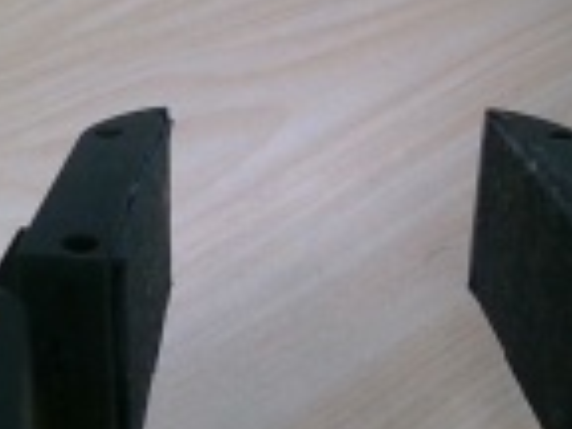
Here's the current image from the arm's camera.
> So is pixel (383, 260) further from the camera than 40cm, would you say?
No.
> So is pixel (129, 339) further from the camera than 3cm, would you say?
Yes.
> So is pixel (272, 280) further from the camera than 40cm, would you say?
No.
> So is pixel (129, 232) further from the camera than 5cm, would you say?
Yes.
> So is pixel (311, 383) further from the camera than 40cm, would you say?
No.
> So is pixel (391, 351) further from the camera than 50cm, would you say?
No.
